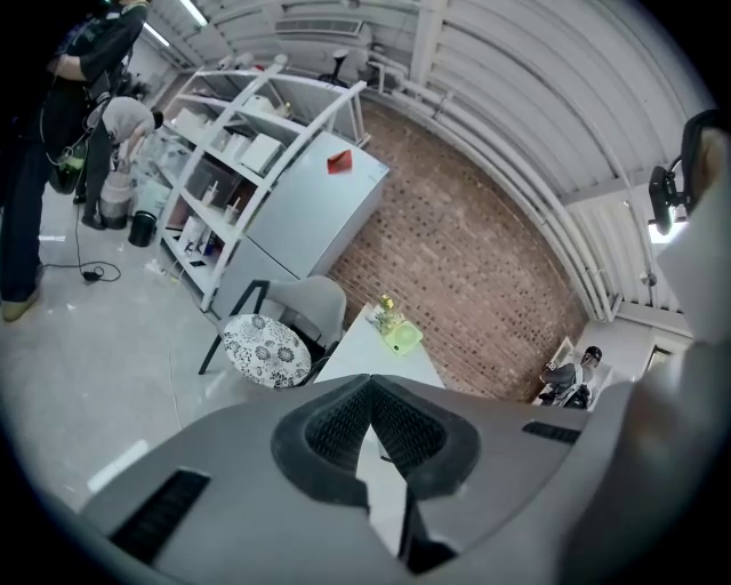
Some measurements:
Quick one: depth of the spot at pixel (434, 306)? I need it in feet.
About 5.3 feet

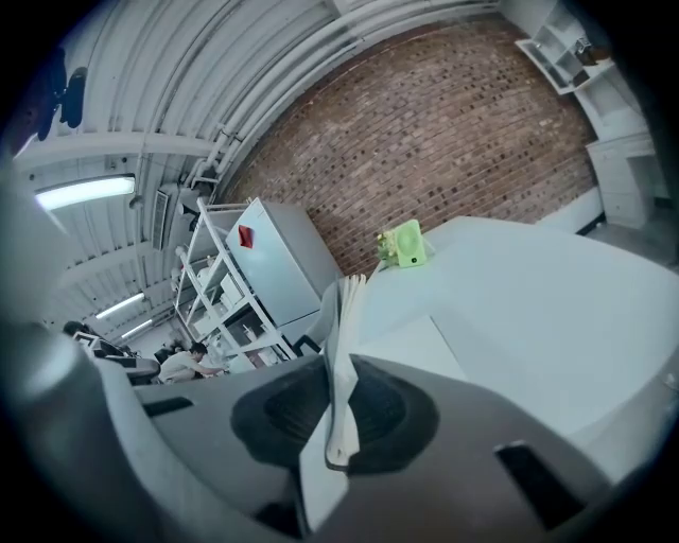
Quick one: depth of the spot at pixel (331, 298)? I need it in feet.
About 3.1 feet

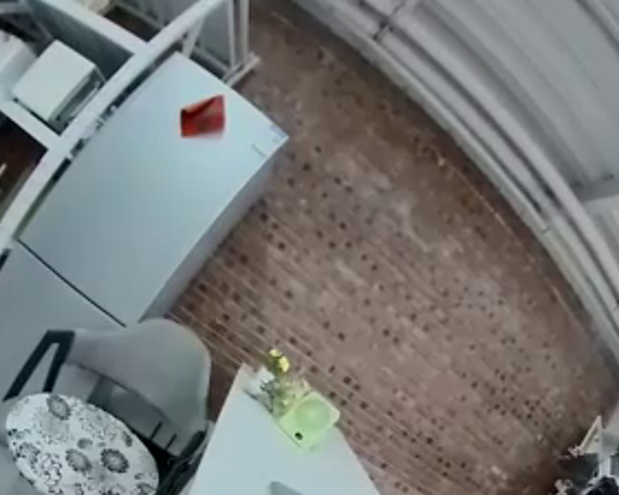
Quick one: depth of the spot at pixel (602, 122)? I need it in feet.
About 5.1 feet

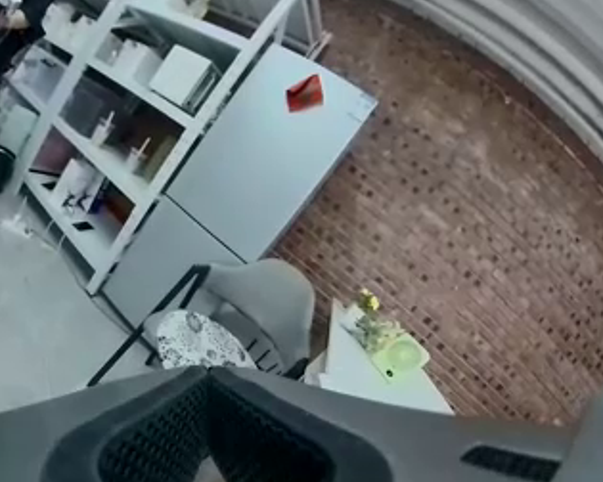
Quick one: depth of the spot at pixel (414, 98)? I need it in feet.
About 5.7 feet

